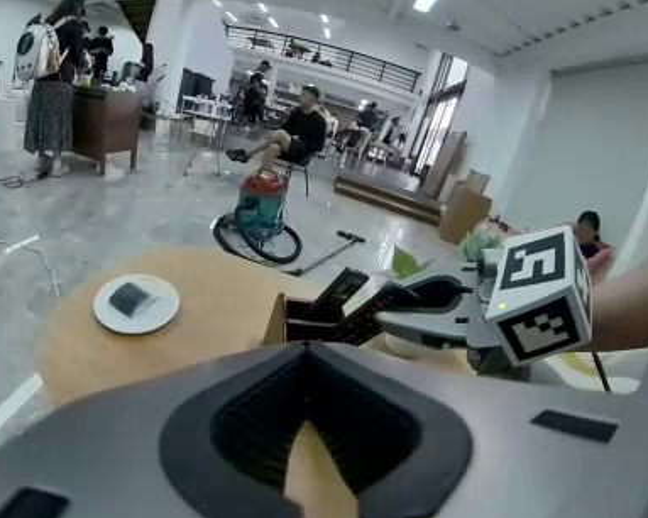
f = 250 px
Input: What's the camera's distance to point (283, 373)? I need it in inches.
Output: That's 3.5 inches.
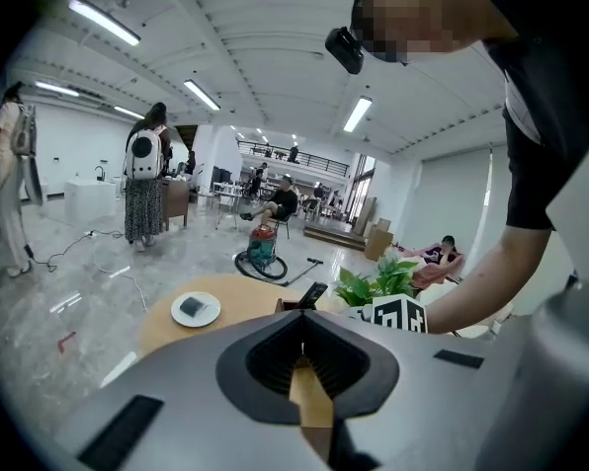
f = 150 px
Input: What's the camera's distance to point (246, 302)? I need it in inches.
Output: That's 19.7 inches.
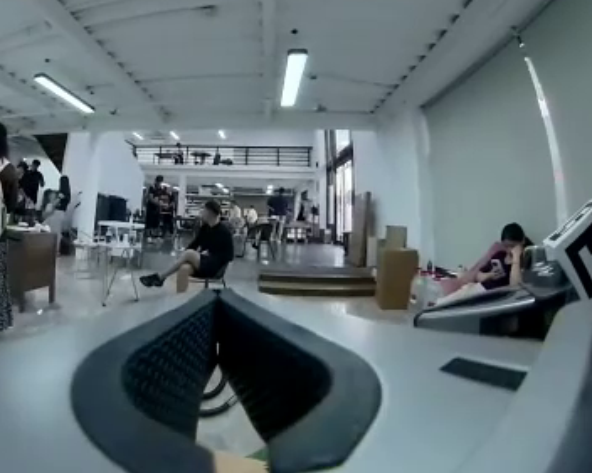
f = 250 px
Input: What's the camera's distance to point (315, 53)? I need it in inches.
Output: That's 96.2 inches.
